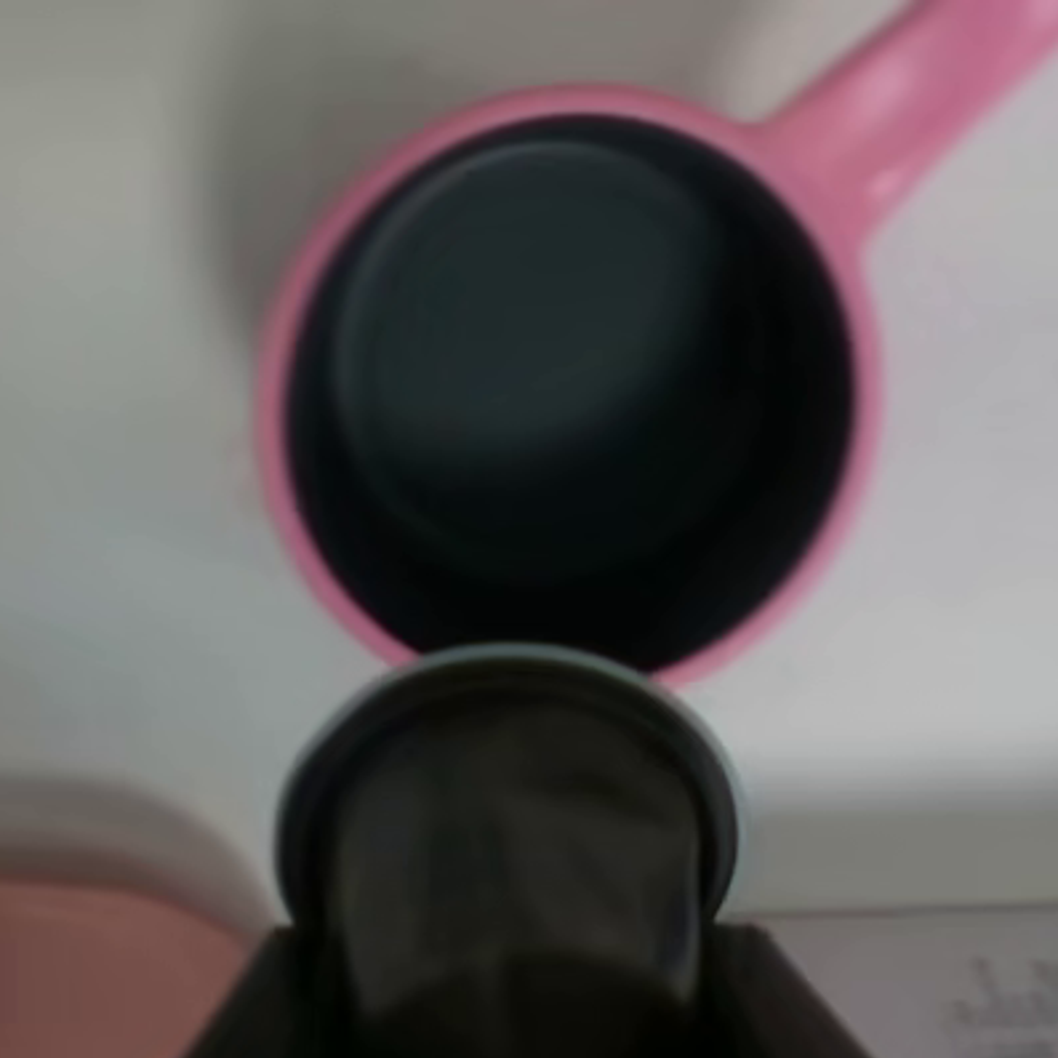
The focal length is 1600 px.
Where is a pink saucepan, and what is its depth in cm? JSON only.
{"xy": [568, 371], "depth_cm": 27.4}
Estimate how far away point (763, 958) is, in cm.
11.1
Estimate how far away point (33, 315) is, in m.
0.275
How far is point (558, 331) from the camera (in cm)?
27.2
